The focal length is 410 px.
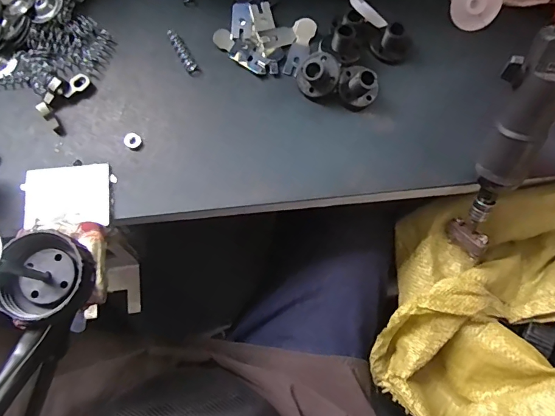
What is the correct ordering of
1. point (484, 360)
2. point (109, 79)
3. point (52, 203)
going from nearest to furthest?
point (52, 203) < point (109, 79) < point (484, 360)

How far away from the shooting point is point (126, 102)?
1.311 ft

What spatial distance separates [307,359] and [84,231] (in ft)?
0.906

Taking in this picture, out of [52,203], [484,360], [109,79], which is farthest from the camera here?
[484,360]

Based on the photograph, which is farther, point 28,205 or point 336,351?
point 336,351

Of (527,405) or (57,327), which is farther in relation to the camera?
(527,405)

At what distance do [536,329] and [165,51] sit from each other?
49.5 centimetres

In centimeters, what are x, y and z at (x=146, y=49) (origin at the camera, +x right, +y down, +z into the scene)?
(-13.5, -16.4, 41.4)

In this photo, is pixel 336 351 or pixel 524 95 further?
pixel 336 351

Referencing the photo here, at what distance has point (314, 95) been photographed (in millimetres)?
412

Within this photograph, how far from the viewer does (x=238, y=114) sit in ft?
1.333

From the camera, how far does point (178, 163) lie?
386mm

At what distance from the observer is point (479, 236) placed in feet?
1.417

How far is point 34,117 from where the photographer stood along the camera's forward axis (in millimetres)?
378

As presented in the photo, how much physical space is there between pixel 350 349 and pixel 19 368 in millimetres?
328

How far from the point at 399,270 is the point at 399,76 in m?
0.227

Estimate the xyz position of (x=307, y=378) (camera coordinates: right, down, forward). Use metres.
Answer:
(0.032, 0.188, 0.454)

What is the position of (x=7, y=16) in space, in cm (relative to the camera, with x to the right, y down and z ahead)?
(-27.1, -19.3, 39.2)

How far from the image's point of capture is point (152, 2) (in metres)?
0.433

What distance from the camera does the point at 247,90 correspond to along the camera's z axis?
1.360 ft

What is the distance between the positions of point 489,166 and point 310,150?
161 millimetres

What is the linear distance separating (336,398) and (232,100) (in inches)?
13.33

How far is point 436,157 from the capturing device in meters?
0.406
